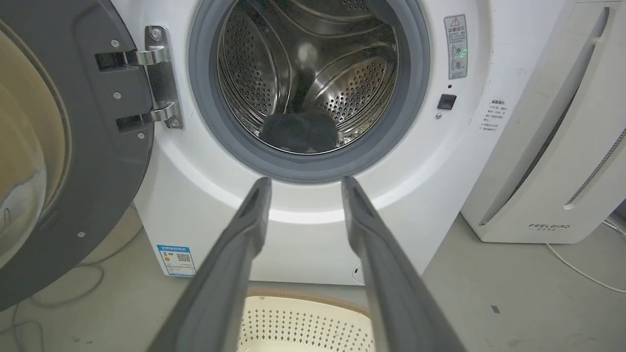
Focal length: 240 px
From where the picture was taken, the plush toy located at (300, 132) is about 23 inches away.
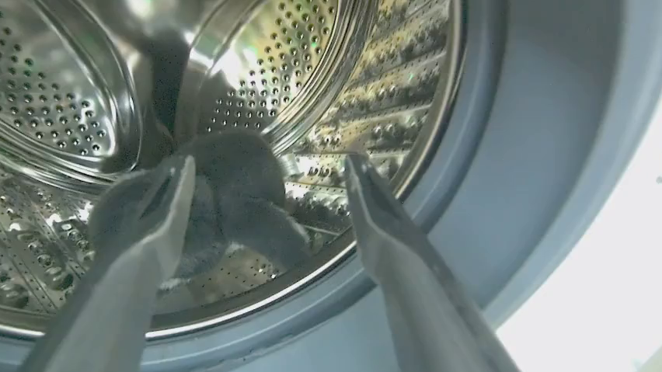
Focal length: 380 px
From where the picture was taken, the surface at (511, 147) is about 7 inches away.
